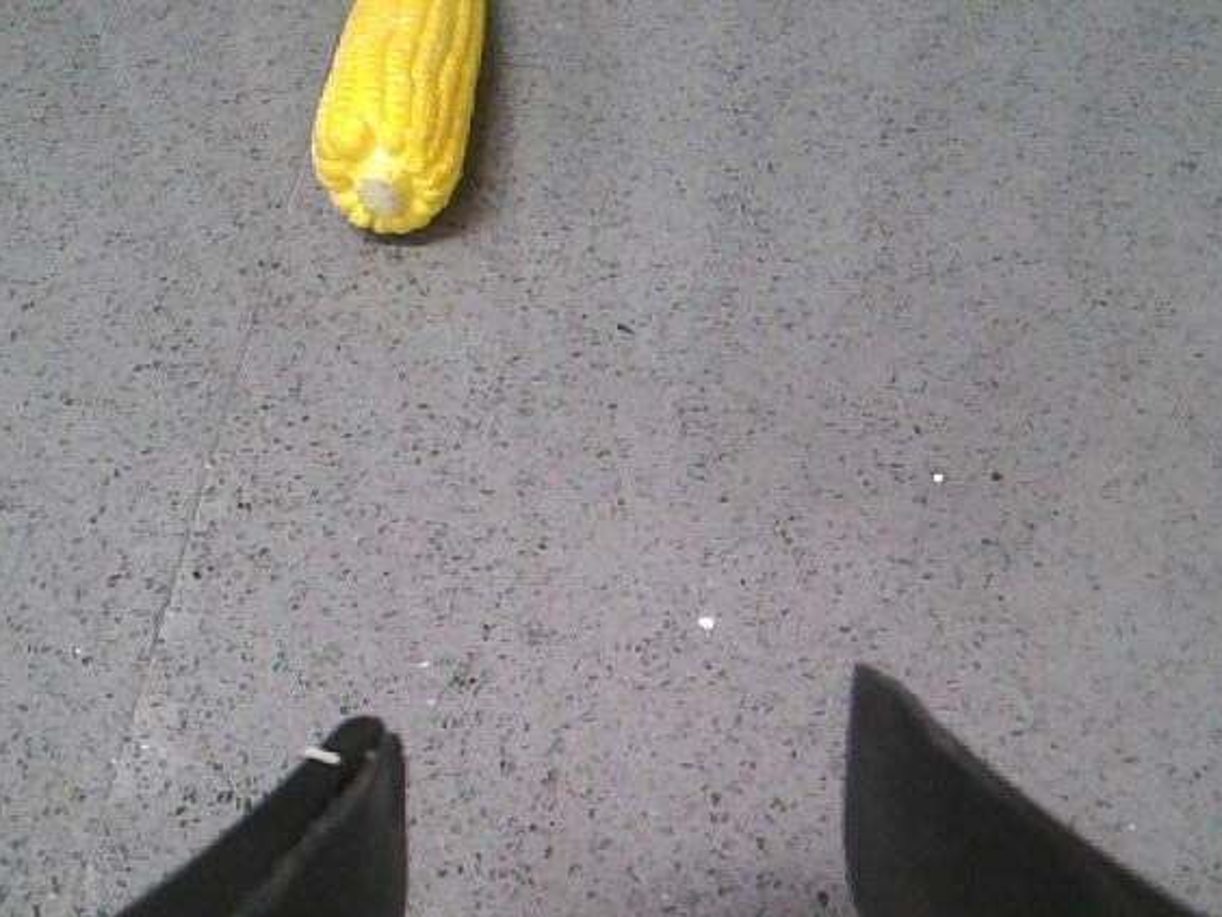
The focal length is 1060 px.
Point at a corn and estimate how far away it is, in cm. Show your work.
Position in the image: (393, 118)
Edge pixels: (321, 97), (469, 123)
Size in pixels = √((469 − 321)² + (123 − 97)²) = 150 px
Actual size ≈ 4.9 cm
Depth = focal length × actual size / size in pixels = 1060 × 4.9 / 150 = 34.6 cm
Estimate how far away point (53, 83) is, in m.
0.422
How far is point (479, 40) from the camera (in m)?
0.402
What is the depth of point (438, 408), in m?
0.333
